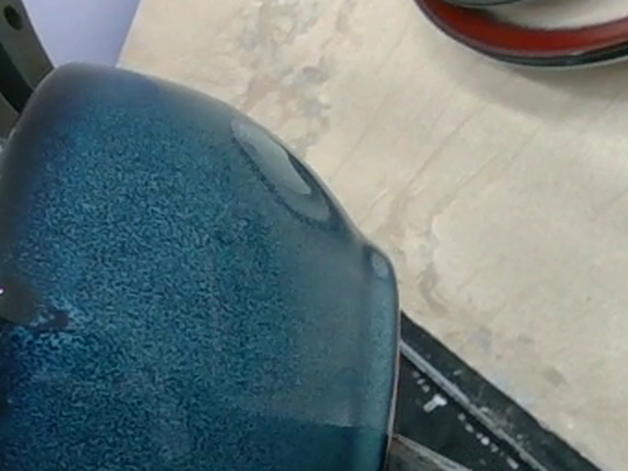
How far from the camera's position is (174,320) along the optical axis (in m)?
0.110

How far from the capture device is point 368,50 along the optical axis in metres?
0.448

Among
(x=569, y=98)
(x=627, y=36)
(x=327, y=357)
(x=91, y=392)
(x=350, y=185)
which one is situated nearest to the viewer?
(x=91, y=392)

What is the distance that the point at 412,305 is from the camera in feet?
1.312

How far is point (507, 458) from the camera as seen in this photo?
0.353 m

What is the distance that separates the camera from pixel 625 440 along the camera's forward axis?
324 millimetres

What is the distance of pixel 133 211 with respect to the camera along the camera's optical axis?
113 millimetres

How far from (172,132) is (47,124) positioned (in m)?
0.020

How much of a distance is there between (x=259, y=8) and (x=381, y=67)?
122 mm

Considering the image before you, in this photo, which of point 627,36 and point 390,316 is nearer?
point 390,316

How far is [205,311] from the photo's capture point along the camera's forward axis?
113mm

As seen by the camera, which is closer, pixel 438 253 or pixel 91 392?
pixel 91 392

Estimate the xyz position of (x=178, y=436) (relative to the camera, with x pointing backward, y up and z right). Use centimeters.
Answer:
(-10.7, -2.7, -1.8)

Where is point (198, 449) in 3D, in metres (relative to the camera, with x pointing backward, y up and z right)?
(-0.108, -0.029, -0.016)

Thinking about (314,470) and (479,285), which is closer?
(314,470)

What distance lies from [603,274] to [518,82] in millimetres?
95

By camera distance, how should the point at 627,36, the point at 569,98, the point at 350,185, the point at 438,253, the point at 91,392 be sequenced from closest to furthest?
the point at 91,392, the point at 627,36, the point at 569,98, the point at 438,253, the point at 350,185

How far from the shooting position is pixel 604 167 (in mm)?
347

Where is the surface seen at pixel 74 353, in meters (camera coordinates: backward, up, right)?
(-0.102, -0.016, -0.032)

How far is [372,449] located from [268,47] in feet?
1.347

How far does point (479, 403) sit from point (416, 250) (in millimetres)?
79

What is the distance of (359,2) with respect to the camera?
45.8cm

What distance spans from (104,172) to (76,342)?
2.6 cm
